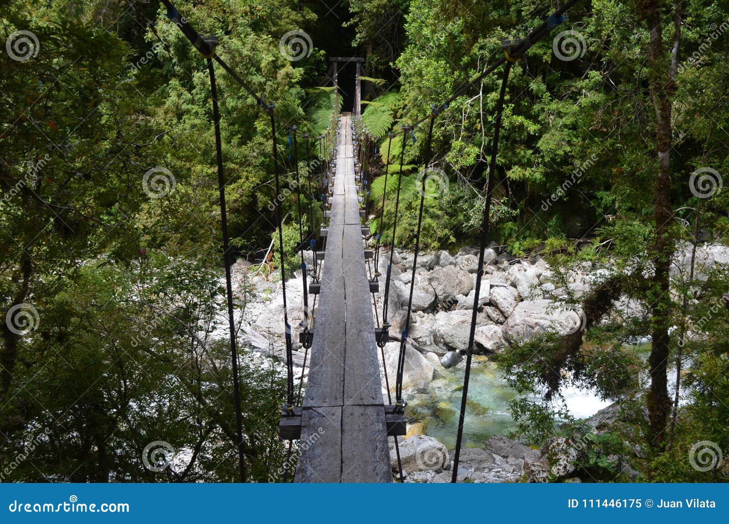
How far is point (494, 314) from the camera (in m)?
7.762
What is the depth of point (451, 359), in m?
7.059
